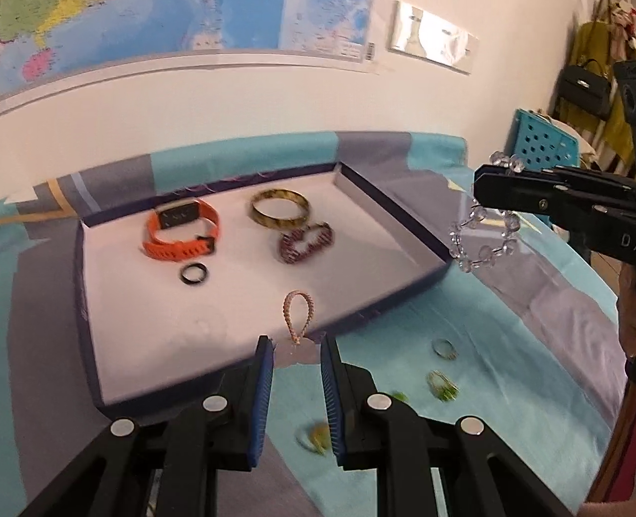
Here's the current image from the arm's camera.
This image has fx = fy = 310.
How far off is the surface at (470, 500) from whoever took this picture (cm)? Reply in plain English.
4.5 cm or so.
Need depth of the surface at (247, 229) from the camera. Report lengths in cm. Reply in plain English.
28.3 cm or so.
how far the surface at (470, 500) from the surface at (215, 278)
Report lengths in cm. Reply in plain English.
That's roughly 22.3 cm.
